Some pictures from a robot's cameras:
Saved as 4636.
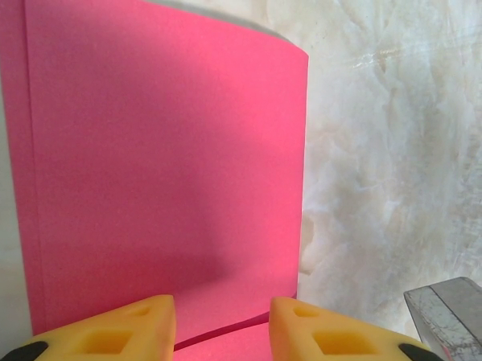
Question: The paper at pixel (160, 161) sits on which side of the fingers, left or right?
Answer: left

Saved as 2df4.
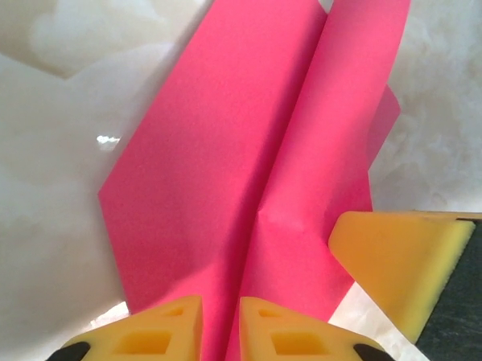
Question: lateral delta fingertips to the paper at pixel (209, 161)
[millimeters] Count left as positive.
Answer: 4

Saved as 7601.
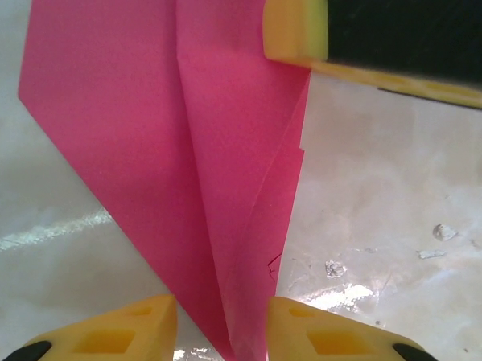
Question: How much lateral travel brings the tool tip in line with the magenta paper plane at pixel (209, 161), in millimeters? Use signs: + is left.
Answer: 4

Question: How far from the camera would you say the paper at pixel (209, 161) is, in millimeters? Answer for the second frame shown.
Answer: 104

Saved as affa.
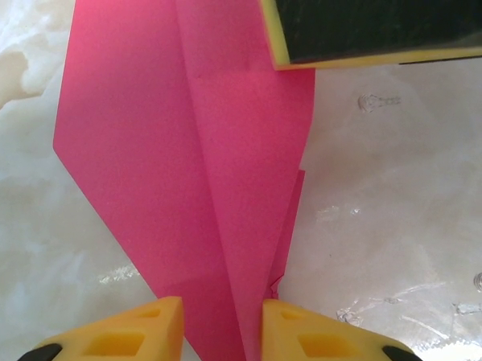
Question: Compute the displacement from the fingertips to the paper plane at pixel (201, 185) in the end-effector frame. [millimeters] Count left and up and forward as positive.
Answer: (8, 25, 36)

